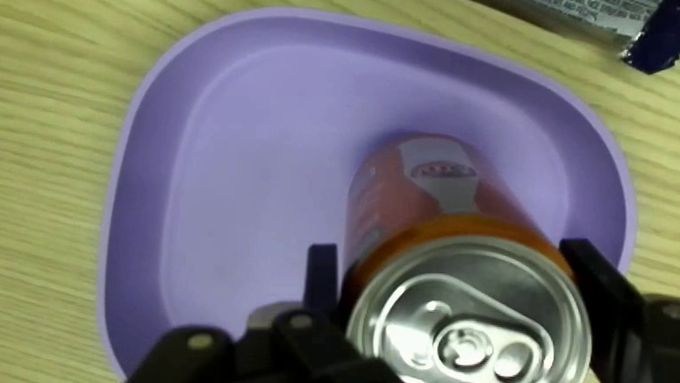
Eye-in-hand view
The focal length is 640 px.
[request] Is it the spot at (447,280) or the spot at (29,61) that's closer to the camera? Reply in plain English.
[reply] Closer: the spot at (447,280)
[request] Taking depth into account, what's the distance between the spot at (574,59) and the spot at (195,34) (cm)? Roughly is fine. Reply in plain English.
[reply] About 13 centimeters, straight-line.
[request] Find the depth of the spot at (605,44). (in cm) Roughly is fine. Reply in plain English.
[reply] It's roughly 23 centimeters from the lens.
